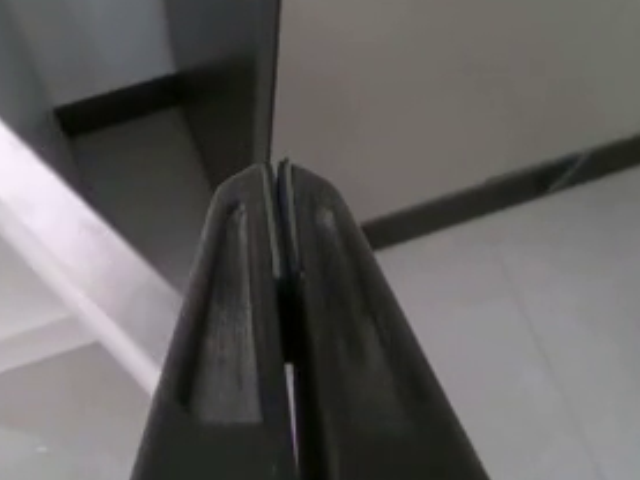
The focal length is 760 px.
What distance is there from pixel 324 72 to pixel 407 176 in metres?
0.296

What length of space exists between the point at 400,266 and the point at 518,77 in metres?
0.426

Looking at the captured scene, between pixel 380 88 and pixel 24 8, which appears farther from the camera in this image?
pixel 24 8

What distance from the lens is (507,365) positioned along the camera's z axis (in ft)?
3.379

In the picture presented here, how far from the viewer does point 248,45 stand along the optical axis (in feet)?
1.548

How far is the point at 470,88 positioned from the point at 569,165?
396 mm

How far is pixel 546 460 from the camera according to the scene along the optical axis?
1.002 m

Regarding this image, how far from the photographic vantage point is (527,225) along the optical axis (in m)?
1.081

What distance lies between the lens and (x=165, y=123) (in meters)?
1.068

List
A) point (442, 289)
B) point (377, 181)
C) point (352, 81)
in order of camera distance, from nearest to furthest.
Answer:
point (352, 81), point (377, 181), point (442, 289)

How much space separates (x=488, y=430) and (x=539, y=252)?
9.88 inches

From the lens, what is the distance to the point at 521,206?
1086 mm

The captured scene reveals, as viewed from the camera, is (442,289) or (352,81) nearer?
(352,81)

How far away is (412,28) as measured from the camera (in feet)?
1.653

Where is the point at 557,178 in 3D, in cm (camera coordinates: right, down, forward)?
(30.2, -8.1, 103.2)

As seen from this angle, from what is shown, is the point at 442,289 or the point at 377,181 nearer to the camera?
the point at 377,181

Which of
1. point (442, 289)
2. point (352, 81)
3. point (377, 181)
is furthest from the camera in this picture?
point (442, 289)

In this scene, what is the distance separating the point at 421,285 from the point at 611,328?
0.834 ft

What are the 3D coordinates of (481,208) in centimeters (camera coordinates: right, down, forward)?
(20.6, -4.2, 103.1)

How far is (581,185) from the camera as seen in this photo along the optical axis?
1.098m

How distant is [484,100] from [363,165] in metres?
0.116

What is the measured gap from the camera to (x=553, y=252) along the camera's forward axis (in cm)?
107.7

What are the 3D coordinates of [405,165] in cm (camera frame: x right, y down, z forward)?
(7.8, -7.3, 75.1)
